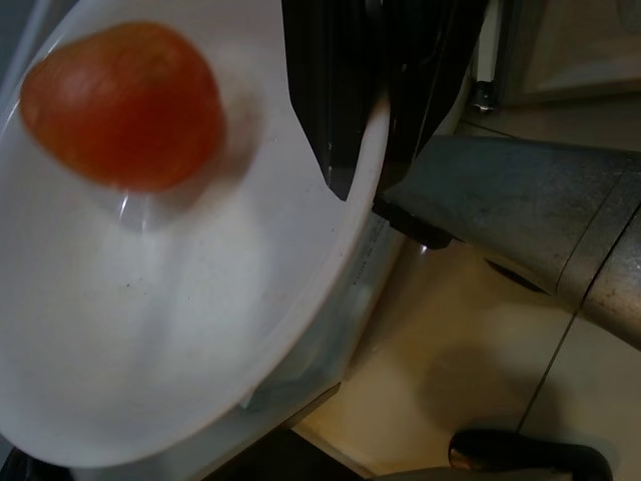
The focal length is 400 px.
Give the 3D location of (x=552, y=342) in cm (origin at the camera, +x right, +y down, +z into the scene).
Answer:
(33.9, 13.9, 57.7)

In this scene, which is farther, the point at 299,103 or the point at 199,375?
the point at 199,375

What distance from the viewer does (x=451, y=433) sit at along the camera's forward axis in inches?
24.43

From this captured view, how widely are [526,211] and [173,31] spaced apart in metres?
0.199

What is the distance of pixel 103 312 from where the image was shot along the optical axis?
145mm

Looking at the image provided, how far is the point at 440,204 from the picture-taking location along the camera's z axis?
0.949 ft

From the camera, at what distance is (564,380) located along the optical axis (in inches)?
22.21

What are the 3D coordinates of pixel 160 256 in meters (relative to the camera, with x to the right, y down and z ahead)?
(-0.061, 0.003, 0.150)

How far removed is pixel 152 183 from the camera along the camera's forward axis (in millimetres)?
152

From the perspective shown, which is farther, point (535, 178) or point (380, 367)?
point (380, 367)

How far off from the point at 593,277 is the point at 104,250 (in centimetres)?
22.2

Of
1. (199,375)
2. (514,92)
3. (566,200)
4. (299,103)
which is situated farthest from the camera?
(514,92)

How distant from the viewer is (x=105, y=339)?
137mm

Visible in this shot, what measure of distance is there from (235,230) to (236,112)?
0.138ft

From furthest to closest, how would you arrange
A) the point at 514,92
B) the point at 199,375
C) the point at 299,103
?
the point at 514,92 → the point at 199,375 → the point at 299,103

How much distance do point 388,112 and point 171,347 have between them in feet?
0.324

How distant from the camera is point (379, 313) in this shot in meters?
0.678

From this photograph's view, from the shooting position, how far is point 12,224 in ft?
0.515

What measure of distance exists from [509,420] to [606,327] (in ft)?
1.552

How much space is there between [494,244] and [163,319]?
19.8 cm

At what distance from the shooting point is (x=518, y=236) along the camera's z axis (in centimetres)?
22.9

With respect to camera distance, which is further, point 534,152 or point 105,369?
point 534,152

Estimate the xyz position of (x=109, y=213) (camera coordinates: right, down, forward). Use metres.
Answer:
(-0.086, -0.014, 0.161)
